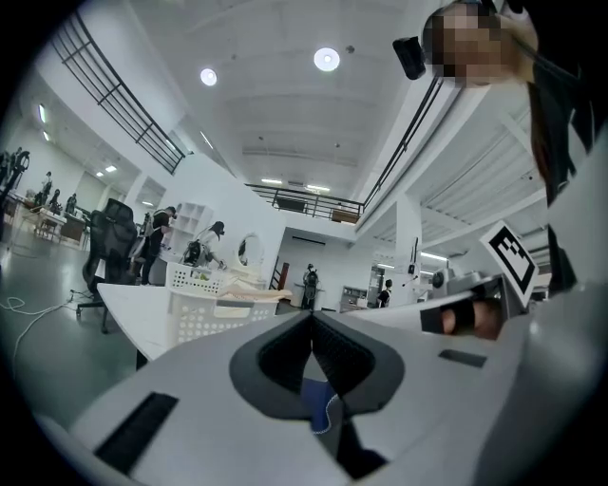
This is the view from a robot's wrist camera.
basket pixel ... (204, 314)
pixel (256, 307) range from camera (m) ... 0.29
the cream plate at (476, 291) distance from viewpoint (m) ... not found
